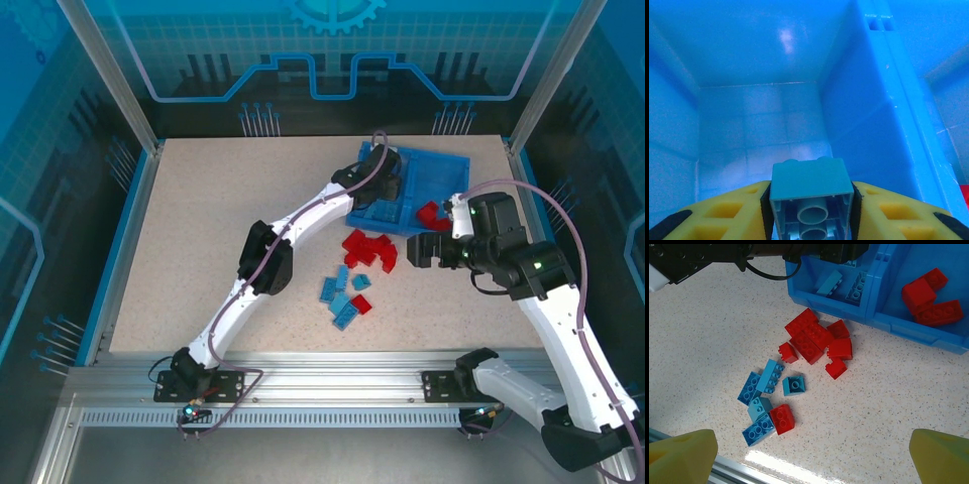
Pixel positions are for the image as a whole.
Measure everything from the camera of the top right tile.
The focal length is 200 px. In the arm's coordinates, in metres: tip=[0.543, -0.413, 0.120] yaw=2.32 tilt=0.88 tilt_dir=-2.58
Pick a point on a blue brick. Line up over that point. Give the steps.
Blue brick: pixel (810, 181)
Where the gripper would land: (811, 191)
Offset right in the image ~ -0.005 m
Offset up in the image ~ 0.003 m
Image right, in the arm's axes = (cos(yaw), sin(yaw)) = (cos(2.32), sin(2.32)) = (-0.681, 0.732)
Image up, in the arm's axes = (-sin(yaw), cos(yaw)) = (-0.732, -0.681)
Move = offset right * image right + offset up * image up = -0.005 * (-0.681, 0.732) + 0.003 * (-0.732, -0.681) = (0.001, -0.006) m
Target = tip + move = (0.543, -0.413) + (0.001, -0.006) = (0.544, -0.419) m
Distance to move = sqrt(0.001**2 + (-0.006)**2) = 0.006 m
Lined up already (within 0.02 m)? 0.006 < 0.02, so yes
